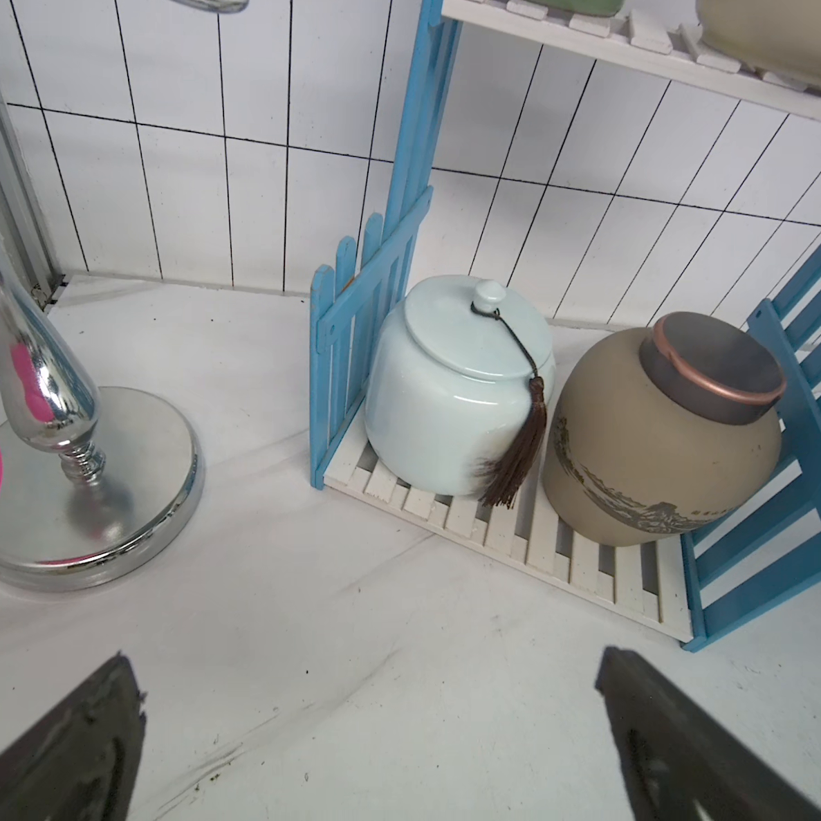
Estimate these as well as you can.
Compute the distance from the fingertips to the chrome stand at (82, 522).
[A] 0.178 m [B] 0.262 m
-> B
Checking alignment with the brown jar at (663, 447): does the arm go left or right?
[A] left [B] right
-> B
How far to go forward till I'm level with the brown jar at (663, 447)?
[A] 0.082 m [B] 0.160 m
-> B
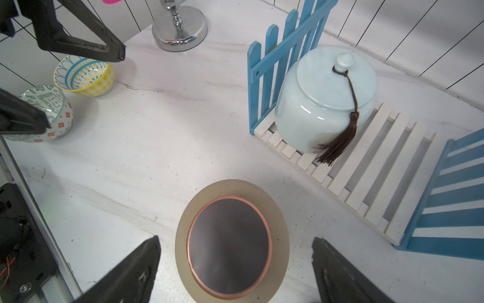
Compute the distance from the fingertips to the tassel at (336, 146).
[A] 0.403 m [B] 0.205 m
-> B
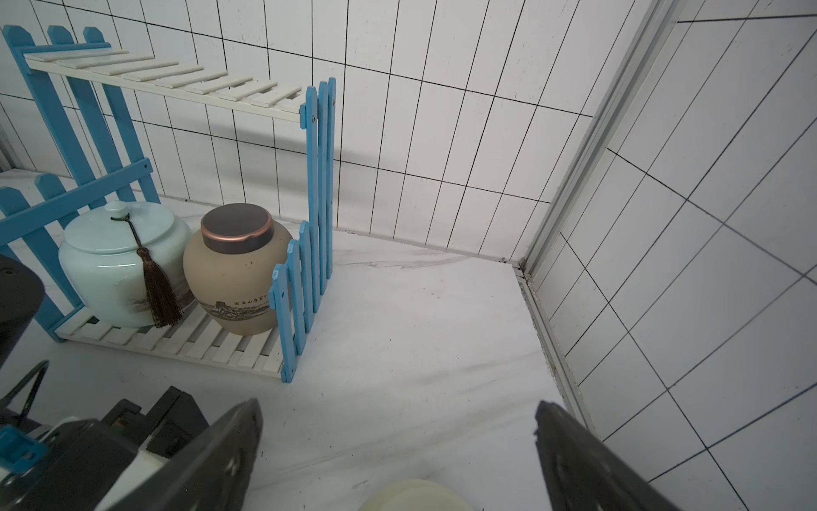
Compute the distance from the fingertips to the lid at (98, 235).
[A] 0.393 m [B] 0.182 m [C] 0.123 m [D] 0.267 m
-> A
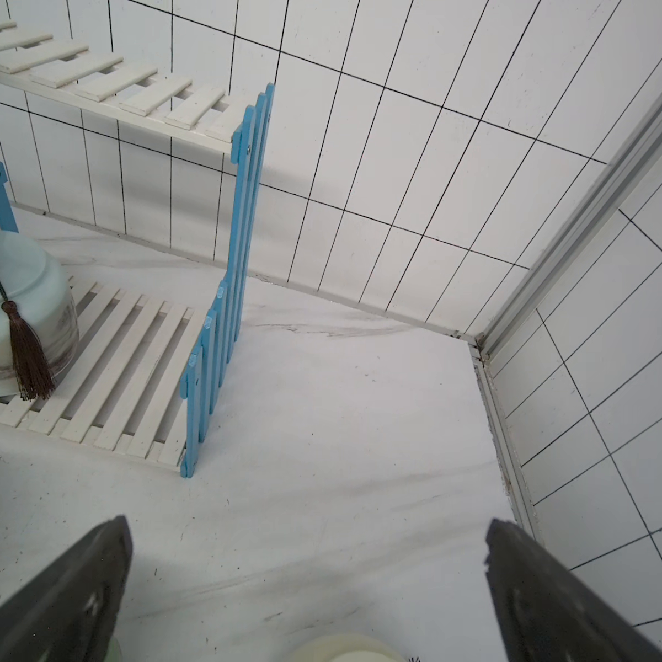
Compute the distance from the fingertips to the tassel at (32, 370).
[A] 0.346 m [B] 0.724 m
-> A
